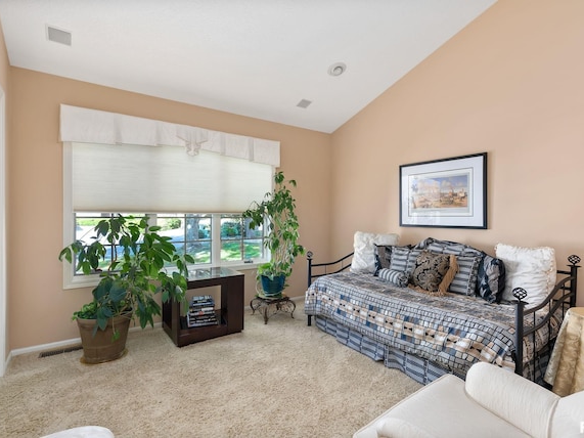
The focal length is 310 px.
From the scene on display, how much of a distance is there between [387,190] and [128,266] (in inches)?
118

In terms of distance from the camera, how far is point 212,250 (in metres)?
3.84

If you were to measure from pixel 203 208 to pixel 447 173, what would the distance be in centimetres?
274

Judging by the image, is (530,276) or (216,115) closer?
(530,276)

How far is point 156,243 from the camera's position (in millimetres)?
2919

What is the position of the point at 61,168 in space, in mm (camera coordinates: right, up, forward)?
(-2145, 473, 2958)

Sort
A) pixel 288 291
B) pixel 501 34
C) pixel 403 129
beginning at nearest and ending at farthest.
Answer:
pixel 501 34
pixel 403 129
pixel 288 291

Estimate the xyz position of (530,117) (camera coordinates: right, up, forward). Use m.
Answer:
(2.10, 0.89, 2.65)

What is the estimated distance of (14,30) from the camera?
2466 mm

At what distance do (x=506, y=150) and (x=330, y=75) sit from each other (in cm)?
195

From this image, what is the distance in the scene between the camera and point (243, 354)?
9.18 ft

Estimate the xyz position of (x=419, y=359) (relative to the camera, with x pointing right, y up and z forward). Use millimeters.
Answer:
(976, -1071, 2323)

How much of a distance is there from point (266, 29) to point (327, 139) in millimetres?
2218

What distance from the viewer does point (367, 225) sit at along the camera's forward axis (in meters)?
4.18

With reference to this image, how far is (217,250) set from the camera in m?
3.86

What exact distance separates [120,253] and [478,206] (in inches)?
143

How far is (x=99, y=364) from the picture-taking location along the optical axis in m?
2.62

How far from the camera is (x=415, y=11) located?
9.02 ft

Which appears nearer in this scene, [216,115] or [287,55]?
[287,55]

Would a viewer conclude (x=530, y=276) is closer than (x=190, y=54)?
Yes

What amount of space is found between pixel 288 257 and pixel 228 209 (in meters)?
0.96

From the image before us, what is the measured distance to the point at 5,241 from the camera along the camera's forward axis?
8.30 feet

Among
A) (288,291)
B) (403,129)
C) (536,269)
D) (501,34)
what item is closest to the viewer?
(536,269)
